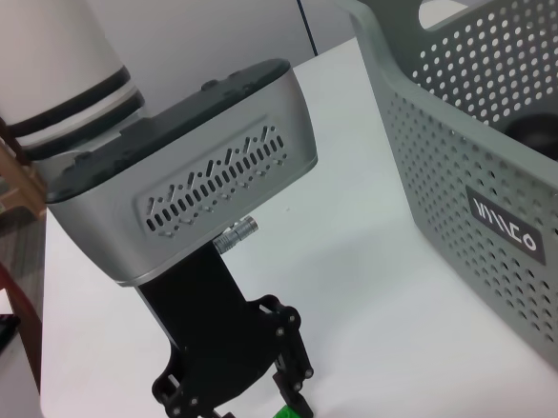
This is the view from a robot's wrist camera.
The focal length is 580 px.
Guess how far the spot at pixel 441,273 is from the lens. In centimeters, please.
41.4 centimeters.

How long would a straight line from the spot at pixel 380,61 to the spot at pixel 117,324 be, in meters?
0.320 meters.

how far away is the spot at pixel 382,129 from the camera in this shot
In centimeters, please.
58.4 centimeters.

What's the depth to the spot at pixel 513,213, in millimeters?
272 millimeters.

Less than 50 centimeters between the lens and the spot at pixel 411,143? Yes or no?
Yes.

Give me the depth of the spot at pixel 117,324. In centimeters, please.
50.0 centimeters.

